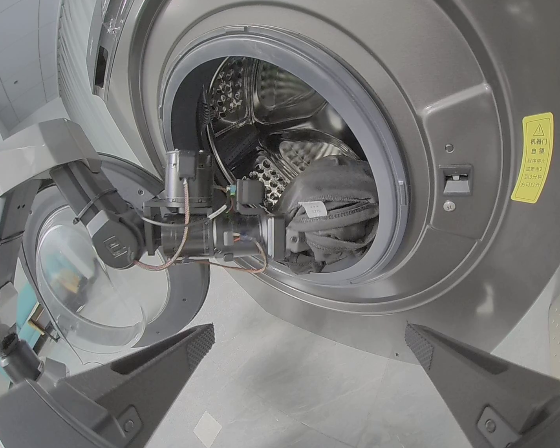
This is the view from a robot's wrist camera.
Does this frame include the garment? Yep.
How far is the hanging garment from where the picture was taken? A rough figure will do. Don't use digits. Not in the image.
